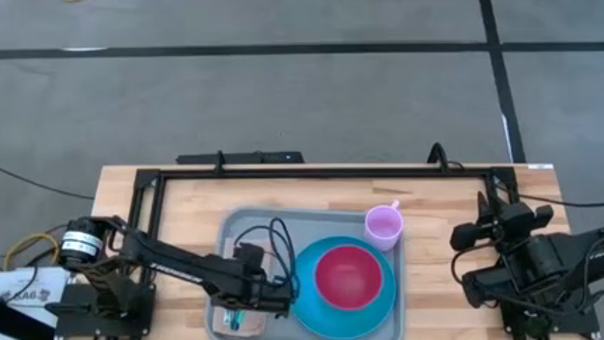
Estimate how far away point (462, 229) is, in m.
0.793
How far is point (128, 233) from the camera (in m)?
0.684
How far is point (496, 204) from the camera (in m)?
0.843
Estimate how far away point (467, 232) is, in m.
0.790
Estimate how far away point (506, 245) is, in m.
0.769
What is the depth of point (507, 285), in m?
0.738
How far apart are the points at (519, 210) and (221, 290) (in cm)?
51.5
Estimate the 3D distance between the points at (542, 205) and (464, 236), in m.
0.155
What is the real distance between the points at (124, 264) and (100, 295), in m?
0.232
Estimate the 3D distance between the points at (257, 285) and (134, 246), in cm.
23.8
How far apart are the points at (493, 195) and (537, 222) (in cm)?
9.2
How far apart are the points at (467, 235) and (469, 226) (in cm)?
1.6
